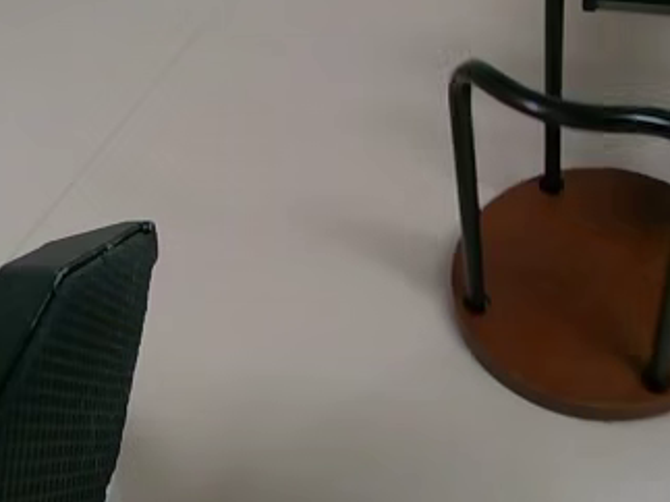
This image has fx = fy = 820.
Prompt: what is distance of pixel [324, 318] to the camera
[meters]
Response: Roughly 0.306 meters

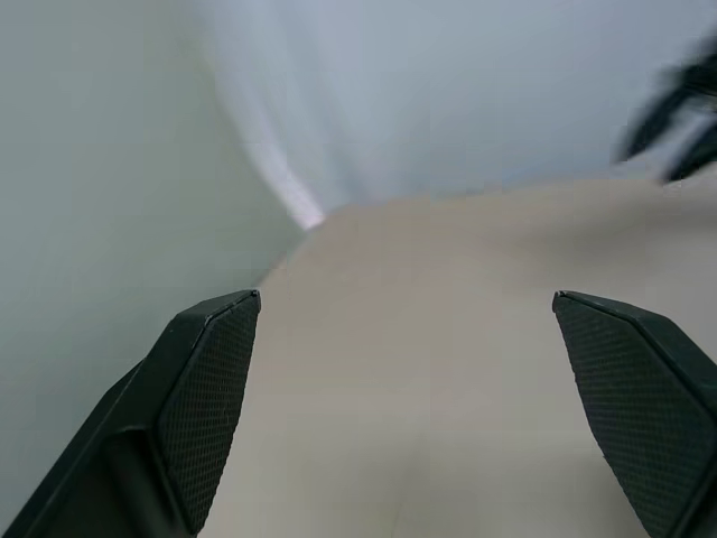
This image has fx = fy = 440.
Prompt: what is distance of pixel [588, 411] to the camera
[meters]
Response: Roughly 0.090 meters

